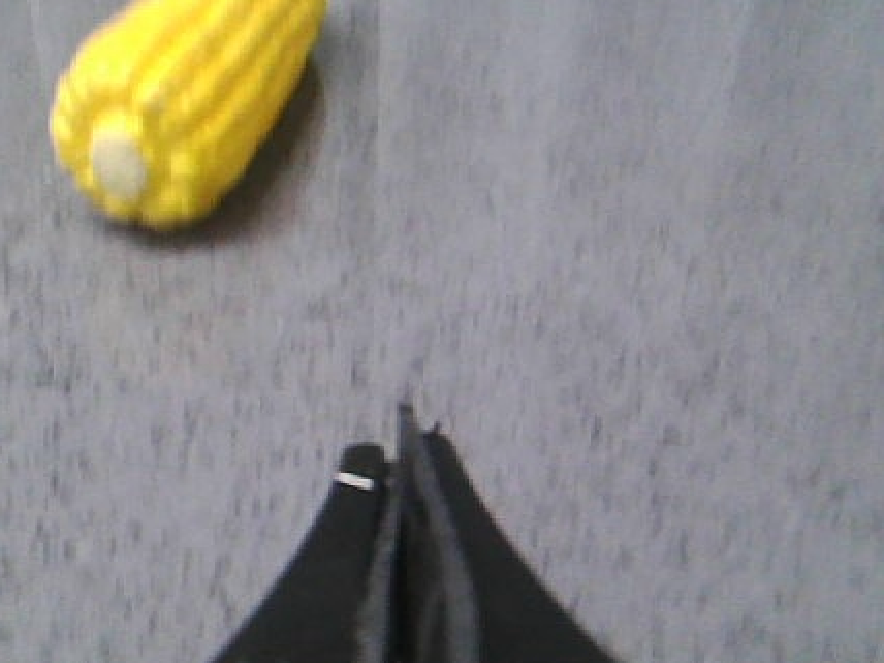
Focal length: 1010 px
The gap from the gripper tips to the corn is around 16.2 centimeters.
